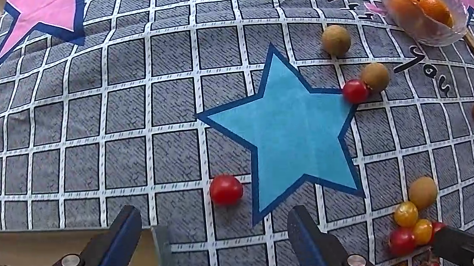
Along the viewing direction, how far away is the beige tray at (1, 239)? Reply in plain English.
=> That's 16.7 cm.
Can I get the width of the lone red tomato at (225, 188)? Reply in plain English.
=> It's about 2.2 cm across.
